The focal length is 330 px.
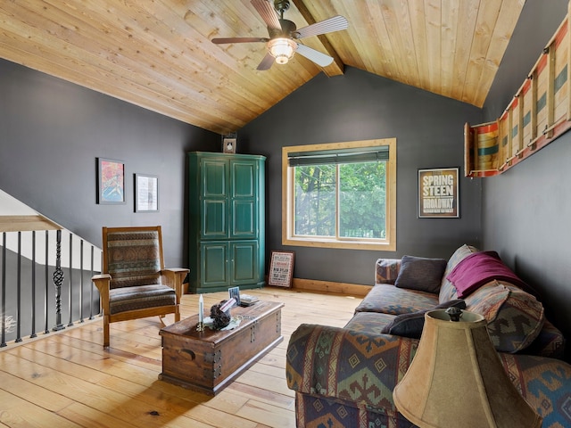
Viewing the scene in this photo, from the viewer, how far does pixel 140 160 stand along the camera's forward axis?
4480mm

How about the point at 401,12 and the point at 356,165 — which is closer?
the point at 401,12

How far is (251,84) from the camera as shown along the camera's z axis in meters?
4.82

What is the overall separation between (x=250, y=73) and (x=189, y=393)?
13.0 feet

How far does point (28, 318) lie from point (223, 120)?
3763 millimetres

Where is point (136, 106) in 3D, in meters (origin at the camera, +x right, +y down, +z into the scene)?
(-2.02, -1.46, 4.43)

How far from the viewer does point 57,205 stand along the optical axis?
3.51m

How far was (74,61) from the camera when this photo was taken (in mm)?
3361

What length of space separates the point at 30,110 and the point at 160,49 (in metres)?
1.45

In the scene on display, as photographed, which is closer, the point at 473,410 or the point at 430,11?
the point at 473,410

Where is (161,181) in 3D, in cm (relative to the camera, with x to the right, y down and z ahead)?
(-183, -48, 480)

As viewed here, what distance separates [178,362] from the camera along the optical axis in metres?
2.39

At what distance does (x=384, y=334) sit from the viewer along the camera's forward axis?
150 cm

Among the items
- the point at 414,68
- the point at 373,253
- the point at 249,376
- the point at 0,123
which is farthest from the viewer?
the point at 373,253

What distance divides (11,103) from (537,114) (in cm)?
424

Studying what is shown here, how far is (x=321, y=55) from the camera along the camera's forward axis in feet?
10.4

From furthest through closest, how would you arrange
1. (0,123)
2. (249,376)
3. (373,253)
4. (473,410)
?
(373,253) > (0,123) > (249,376) > (473,410)

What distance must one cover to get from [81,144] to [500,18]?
13.7 ft

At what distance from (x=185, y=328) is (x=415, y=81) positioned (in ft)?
13.6

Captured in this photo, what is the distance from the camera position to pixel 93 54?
3355 millimetres

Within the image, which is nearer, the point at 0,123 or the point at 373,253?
the point at 0,123

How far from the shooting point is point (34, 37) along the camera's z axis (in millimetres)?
2951

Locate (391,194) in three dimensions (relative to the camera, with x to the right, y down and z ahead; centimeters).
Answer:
(157, -29, 484)
